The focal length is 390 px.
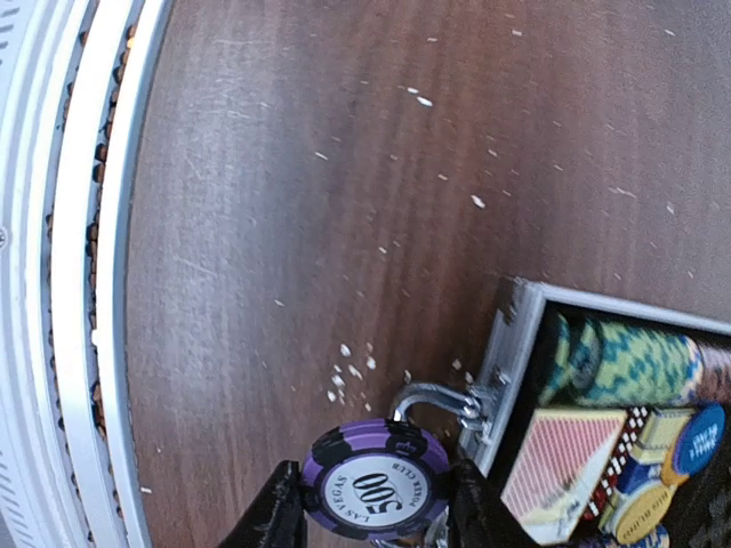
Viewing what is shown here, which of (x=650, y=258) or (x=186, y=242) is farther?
(x=650, y=258)

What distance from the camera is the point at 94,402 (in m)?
0.16

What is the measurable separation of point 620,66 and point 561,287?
133mm

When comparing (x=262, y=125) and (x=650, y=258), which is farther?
(x=650, y=258)

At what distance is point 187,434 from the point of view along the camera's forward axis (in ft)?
0.54

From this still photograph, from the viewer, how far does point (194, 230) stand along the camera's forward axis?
0.15 metres

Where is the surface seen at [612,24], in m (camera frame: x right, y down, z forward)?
(0.142, -0.145, 0.164)

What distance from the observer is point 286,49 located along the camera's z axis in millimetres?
148

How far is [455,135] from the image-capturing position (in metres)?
0.16

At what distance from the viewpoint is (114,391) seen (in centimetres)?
15.8

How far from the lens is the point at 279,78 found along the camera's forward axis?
0.490ft

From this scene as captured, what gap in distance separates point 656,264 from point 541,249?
87mm

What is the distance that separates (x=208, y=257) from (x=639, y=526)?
0.30m

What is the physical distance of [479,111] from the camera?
16.1cm

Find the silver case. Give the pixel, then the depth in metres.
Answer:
(516, 344), 0.146 metres

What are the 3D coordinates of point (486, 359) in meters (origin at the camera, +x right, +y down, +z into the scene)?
(0.053, 0.040, 0.170)

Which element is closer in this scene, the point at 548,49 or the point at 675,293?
the point at 548,49

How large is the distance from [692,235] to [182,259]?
29.0cm
